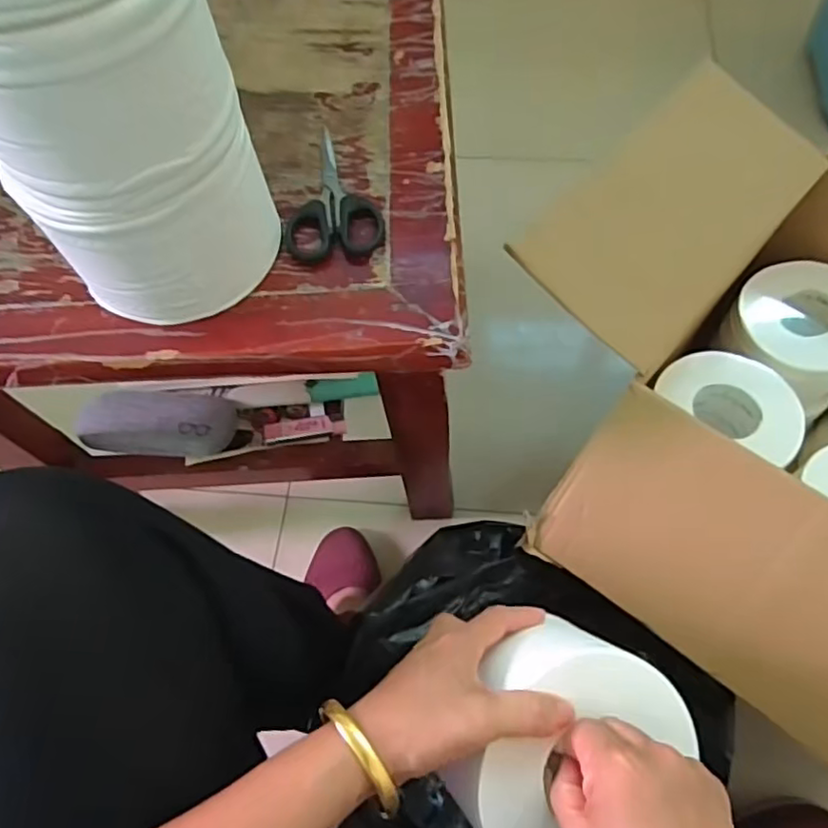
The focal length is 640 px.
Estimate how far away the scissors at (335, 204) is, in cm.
45.4
